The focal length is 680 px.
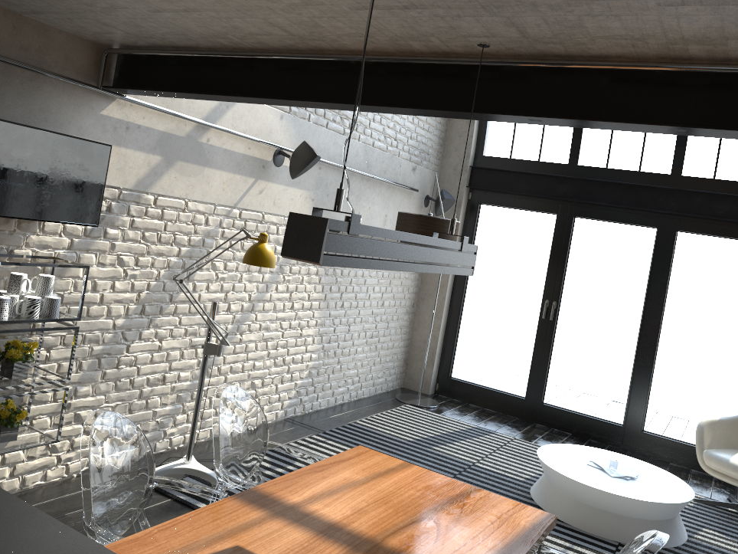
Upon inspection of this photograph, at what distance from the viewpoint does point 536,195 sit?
7.26 metres

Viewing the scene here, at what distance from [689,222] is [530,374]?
2.24m

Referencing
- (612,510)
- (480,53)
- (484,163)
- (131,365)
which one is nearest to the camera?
(480,53)

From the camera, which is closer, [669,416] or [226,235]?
[226,235]

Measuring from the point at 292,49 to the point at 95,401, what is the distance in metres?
2.45

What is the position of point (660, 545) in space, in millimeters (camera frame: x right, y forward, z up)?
(894, 2145, -822)

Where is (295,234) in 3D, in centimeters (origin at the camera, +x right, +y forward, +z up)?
(-19, 169, 11)

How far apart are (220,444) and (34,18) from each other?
7.36 ft

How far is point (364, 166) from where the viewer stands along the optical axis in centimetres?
629

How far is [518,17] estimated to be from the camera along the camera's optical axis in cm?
210

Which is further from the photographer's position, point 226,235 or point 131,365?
point 226,235

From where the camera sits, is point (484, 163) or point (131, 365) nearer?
point (131, 365)

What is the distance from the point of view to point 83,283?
3.51 m

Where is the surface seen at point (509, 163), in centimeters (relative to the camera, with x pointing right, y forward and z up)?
(157, 750, 126)

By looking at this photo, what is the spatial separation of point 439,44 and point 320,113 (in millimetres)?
3089

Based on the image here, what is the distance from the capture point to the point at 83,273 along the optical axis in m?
3.84

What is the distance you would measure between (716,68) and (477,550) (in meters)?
1.78

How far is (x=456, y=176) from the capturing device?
7.67 meters

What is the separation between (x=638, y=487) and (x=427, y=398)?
3052 millimetres

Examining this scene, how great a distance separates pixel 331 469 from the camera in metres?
2.85

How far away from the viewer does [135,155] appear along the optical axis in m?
3.98

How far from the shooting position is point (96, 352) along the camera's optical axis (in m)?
4.02

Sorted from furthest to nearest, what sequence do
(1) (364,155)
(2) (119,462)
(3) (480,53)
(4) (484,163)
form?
(4) (484,163), (1) (364,155), (3) (480,53), (2) (119,462)
